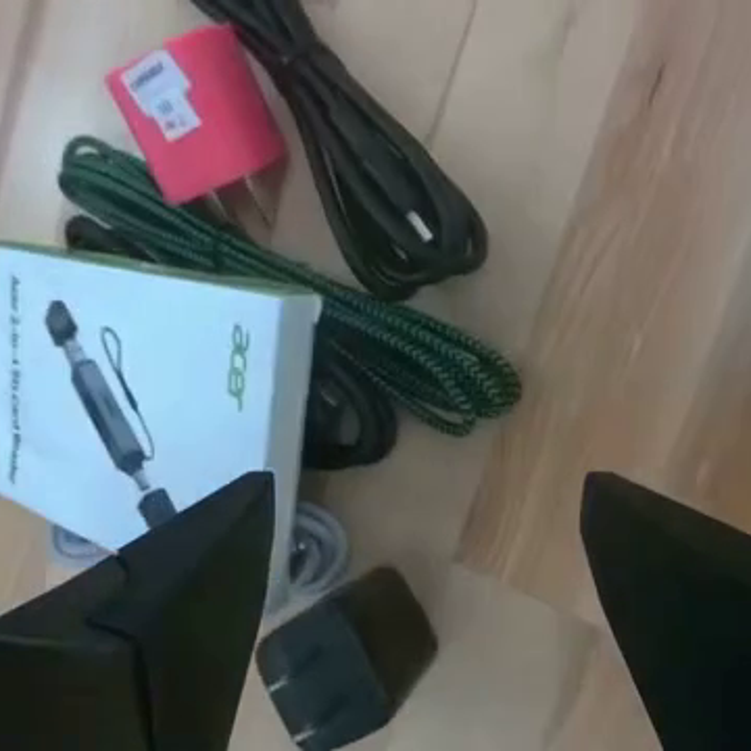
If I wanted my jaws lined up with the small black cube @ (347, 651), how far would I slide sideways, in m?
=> left 0.015 m
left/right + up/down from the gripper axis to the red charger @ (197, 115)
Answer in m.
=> left 0.056 m, up 0.058 m
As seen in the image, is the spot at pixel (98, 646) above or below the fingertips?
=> below
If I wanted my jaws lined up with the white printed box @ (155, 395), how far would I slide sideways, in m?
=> left 0.066 m
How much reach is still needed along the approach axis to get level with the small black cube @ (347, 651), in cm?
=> approx. 3.6 cm
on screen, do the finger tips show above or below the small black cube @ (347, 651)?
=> above
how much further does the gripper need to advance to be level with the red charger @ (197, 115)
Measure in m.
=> approx. 0.101 m
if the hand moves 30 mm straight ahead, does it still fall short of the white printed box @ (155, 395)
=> yes
